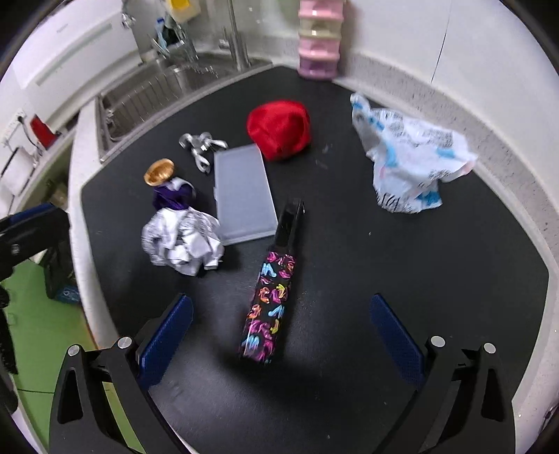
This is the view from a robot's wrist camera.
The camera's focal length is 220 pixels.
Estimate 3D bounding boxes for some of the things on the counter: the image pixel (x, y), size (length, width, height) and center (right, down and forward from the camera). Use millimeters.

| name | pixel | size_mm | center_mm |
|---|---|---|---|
| black patterned lighter | [262, 324] | [128, 22, 24] | [-1, 32, 153] |
| crumpled white paper | [184, 241] | [60, 42, 45] | [-73, 14, 155] |

